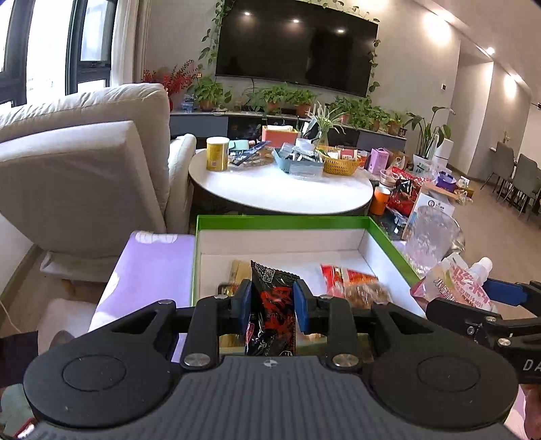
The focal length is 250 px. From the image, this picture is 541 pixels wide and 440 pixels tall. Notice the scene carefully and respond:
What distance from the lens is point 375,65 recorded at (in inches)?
83.54

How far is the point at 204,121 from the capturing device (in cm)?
208.4

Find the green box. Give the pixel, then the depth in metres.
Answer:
(280, 222), 0.367 metres

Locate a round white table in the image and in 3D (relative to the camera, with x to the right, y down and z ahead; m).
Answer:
(280, 189), at (0.035, -0.128, 0.830)

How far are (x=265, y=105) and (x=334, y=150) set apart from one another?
1373 mm

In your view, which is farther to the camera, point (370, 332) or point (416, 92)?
point (416, 92)

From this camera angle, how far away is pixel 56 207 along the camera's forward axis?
458 millimetres

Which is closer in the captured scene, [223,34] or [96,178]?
[96,178]

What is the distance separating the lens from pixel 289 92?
2.142m

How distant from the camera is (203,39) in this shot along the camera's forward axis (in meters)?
1.791

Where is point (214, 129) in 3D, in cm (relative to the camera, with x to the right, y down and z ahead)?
(-49.8, -89.6, 213.7)

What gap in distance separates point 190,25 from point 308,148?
74.19 inches

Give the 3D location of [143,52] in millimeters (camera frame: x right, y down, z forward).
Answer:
(-1131, -1570, 1654)

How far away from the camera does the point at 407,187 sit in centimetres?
96.0

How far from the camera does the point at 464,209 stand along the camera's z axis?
2.196 meters

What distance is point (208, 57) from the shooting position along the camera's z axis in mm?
1903

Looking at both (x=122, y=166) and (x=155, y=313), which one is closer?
(x=155, y=313)

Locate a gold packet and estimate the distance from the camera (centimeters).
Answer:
[238, 270], 34.0 centimeters

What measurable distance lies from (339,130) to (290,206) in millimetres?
1972

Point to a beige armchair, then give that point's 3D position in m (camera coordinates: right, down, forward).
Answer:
[85,169], at (-0.355, -0.113, 0.385)

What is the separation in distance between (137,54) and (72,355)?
2.466 meters
